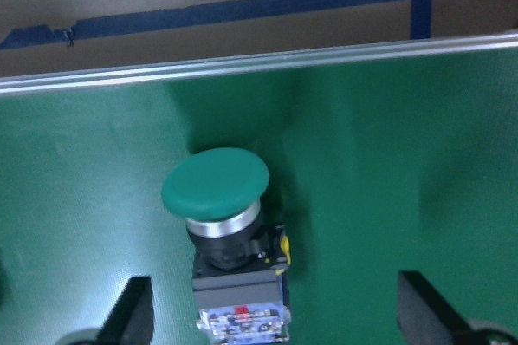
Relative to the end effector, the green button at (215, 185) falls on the left.
